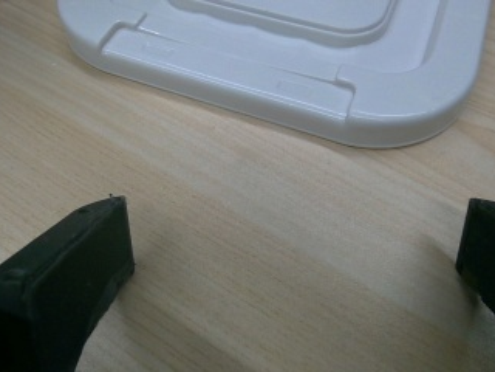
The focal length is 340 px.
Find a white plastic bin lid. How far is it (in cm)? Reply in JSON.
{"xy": [351, 70], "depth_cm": 11.4}
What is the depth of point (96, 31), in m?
0.125
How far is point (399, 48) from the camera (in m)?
0.129
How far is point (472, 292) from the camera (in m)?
0.093
